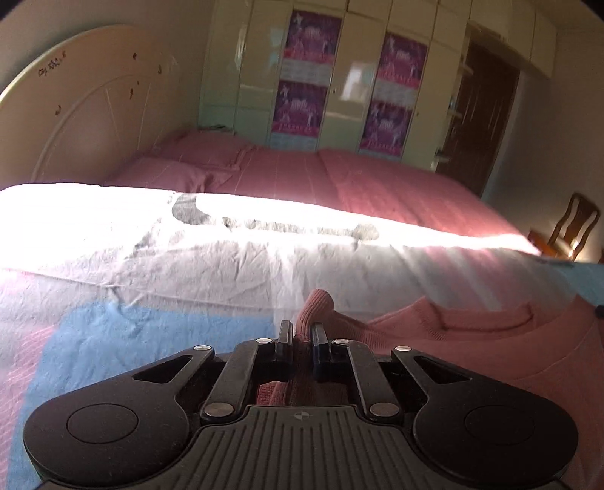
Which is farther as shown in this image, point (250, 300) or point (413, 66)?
point (413, 66)

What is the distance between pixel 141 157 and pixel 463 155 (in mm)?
3200

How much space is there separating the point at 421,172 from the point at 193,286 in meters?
1.799

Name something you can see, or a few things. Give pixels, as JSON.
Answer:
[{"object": "wooden chair", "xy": [574, 226]}, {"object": "small pink knitted sweater", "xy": [472, 351]}]

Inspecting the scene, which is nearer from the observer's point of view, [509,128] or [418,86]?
[418,86]

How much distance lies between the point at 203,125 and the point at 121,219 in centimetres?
211.8

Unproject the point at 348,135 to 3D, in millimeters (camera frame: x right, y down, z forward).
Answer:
(361, -1066, 2172)

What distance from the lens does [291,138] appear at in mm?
2131

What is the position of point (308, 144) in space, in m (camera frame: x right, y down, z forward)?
(0.023, -0.980, 2.175)

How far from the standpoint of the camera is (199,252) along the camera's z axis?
230 mm

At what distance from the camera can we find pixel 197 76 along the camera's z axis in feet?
5.269

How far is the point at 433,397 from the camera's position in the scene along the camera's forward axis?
64 mm

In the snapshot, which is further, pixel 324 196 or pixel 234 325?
pixel 324 196

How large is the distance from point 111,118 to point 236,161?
65.7 cm

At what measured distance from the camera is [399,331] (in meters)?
0.192

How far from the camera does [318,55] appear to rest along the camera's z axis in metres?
1.748

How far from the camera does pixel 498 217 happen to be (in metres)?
1.304

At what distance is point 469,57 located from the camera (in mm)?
2044
